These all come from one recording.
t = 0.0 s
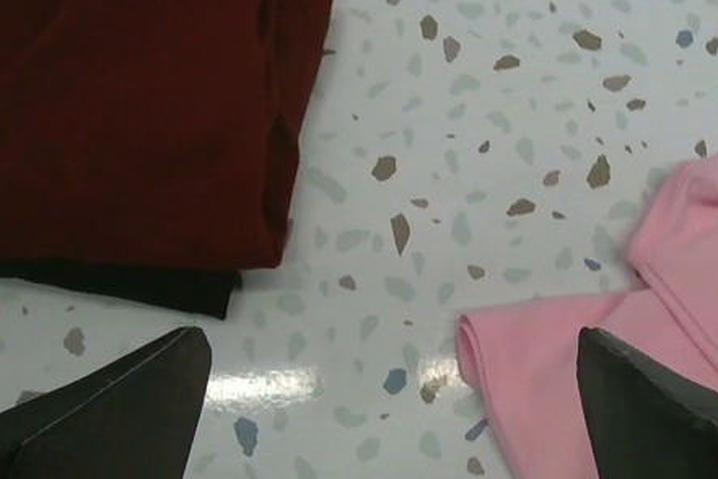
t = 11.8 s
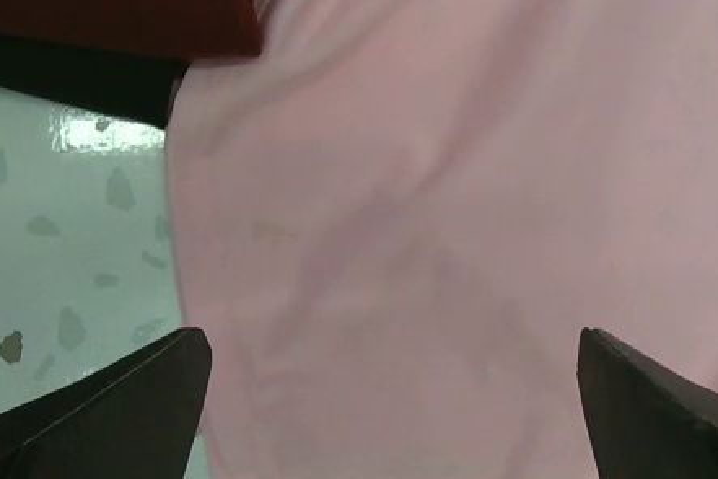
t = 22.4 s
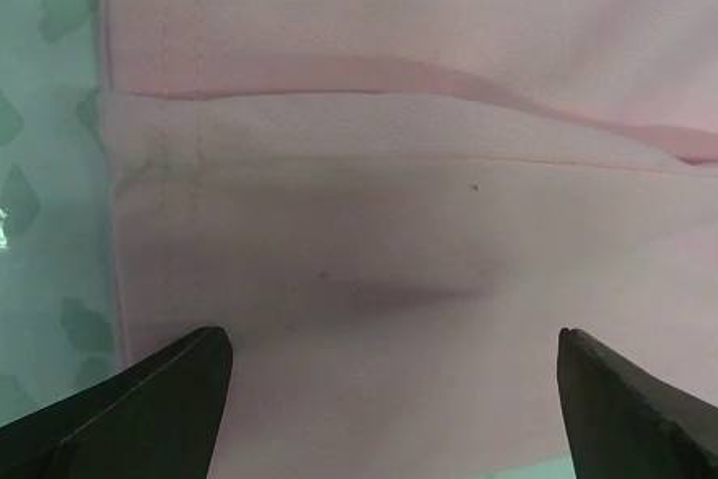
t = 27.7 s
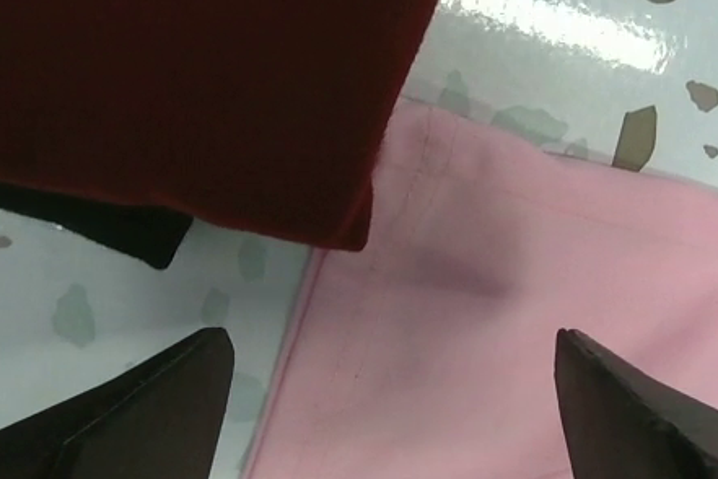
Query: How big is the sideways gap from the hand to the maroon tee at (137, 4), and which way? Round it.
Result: Left 0.03 m.
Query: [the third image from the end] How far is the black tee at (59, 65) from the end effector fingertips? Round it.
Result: 0.16 m.
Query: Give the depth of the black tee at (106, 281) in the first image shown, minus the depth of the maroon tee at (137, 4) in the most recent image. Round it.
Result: 0.28 m.
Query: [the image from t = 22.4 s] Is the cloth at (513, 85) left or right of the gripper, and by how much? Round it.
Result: Right 0.03 m.
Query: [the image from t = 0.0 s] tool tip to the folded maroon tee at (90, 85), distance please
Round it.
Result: 0.29 m.
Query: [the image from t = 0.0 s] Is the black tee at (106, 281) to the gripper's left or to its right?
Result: Left.
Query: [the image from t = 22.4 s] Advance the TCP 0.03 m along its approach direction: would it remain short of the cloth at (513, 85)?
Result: Yes.
